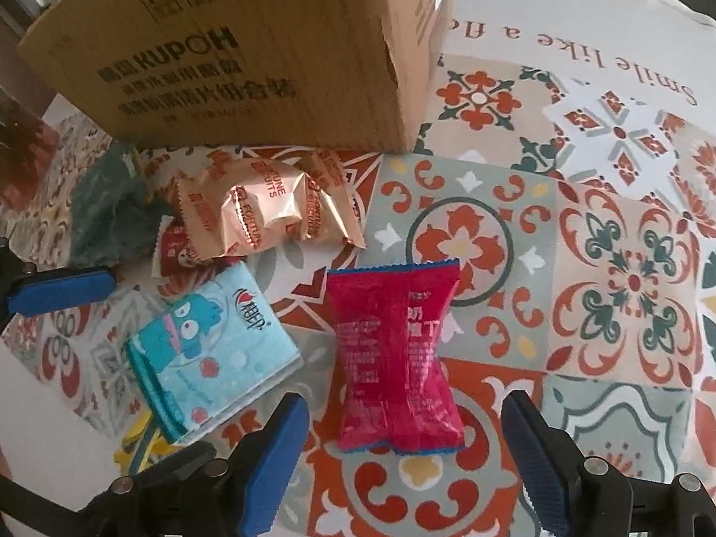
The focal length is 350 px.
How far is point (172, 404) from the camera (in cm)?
11.5
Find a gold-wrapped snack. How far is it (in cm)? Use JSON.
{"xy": [245, 207], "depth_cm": 12.7}
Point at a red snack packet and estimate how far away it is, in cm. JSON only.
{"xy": [390, 312], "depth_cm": 13.4}
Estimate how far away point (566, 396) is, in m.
0.143
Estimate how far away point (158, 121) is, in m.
0.154
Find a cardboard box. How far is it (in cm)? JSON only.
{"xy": [229, 51], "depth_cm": 10.0}
